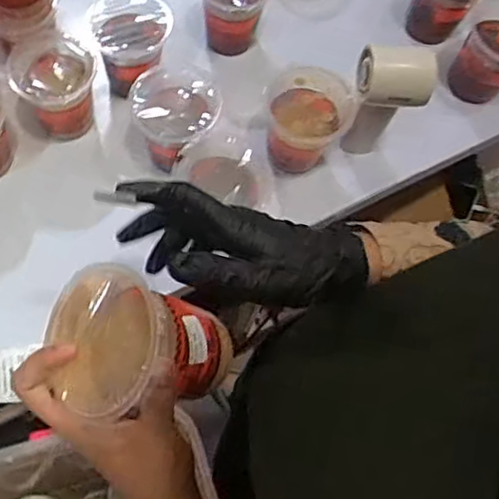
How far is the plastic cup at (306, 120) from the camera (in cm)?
63.9
